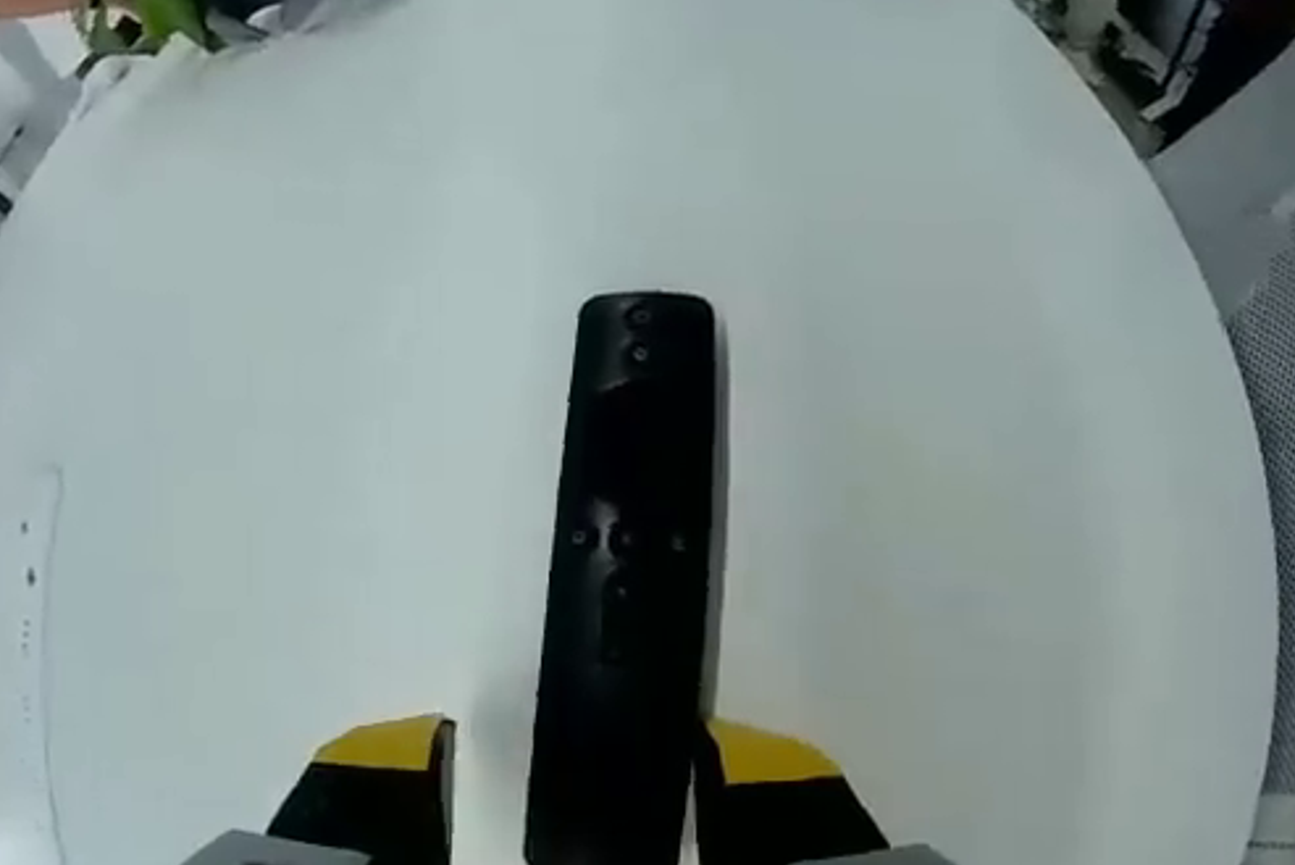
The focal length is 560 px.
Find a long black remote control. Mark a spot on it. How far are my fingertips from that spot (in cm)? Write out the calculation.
Where the fingertips would meet: pixel (569, 656), depth ≈ 12.4 cm
Long black remote control: pixel (631, 548), depth ≈ 12.7 cm
Forward = object depth - fingertip depth = 12.7 - 12.4 = 0.3 cm
Right of the fingertips ≈ 1.5 cm
Down from the fingertips ≈ -2.6 cm
Straight-line distance = sqrt(forward^2 + right^2 + down^2) = sqrt(0.3^2 + 1.5^2 + (-2.6)^2) = 3.0 cm
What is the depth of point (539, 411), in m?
0.158
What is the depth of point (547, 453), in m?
0.154
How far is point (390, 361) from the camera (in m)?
0.173
